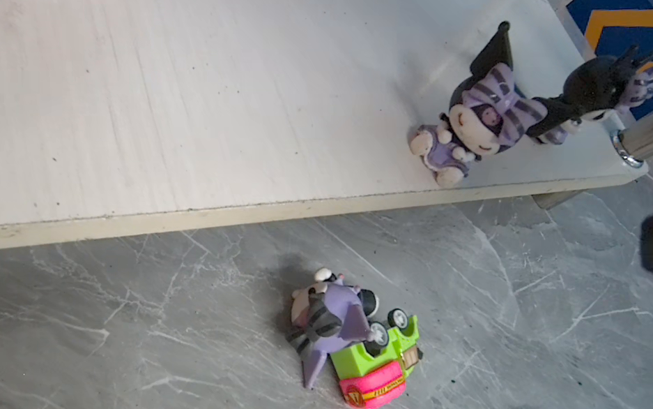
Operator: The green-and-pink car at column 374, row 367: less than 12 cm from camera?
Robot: no
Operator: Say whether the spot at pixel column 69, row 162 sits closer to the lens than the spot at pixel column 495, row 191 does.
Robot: yes
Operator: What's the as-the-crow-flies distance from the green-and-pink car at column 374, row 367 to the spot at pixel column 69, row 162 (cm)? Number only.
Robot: 17.3
